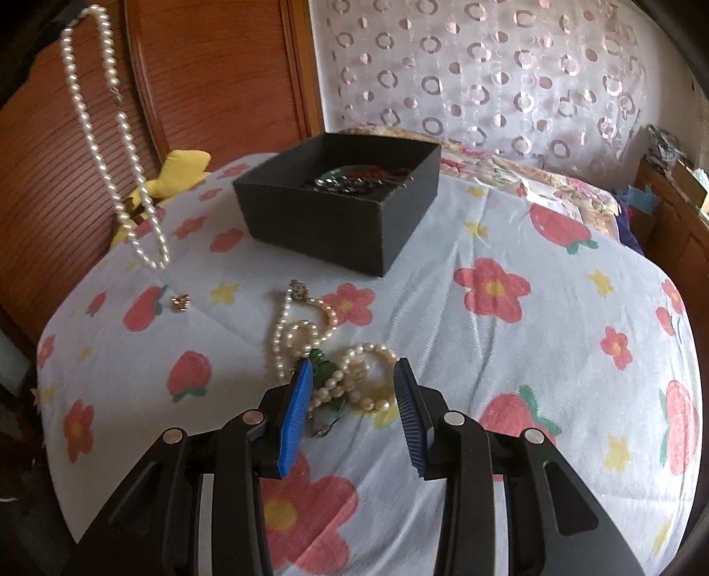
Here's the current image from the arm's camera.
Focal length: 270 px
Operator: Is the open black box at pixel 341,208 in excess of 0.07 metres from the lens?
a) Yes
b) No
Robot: a
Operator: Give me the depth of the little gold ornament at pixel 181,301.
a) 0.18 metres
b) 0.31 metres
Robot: a
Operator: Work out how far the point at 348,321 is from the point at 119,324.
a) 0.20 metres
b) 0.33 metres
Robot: a
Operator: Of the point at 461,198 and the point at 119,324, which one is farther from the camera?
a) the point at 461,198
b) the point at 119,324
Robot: a
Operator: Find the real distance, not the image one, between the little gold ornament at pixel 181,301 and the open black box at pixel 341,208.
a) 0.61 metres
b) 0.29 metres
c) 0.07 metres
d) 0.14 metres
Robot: d
